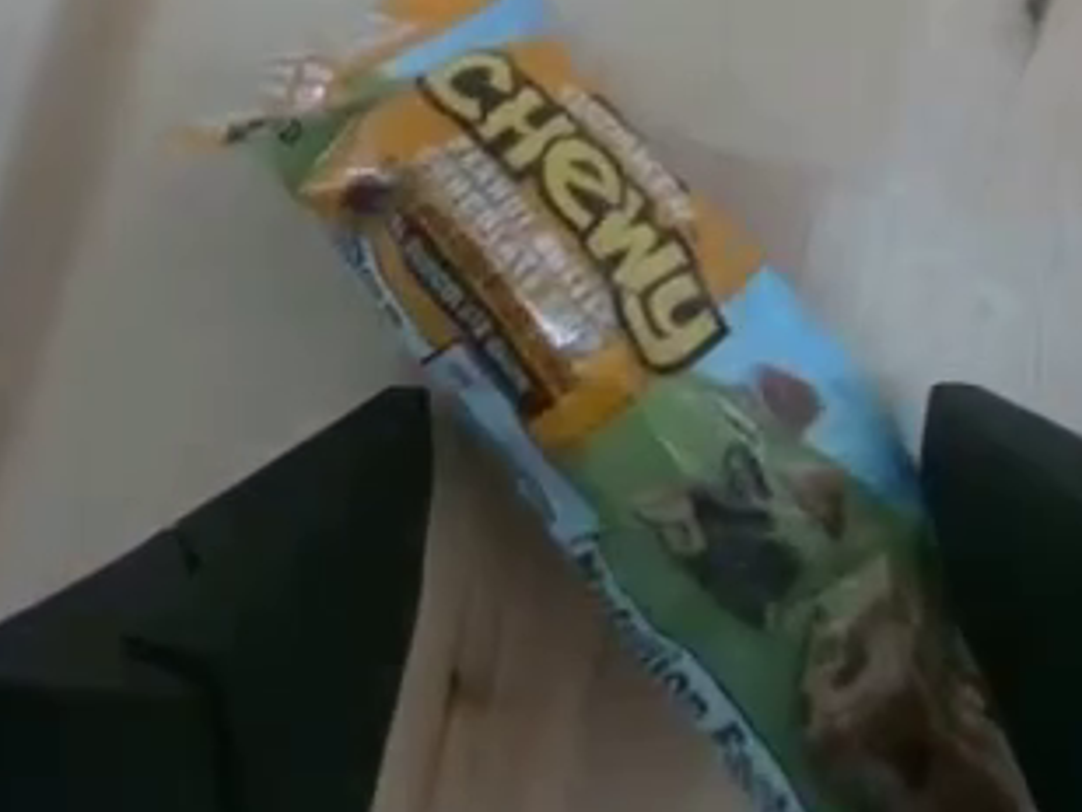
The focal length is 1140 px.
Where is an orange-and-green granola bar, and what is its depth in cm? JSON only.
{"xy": [555, 285], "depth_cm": 9.7}
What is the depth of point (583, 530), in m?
0.097
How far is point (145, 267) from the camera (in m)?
0.114
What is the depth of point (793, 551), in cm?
9.6
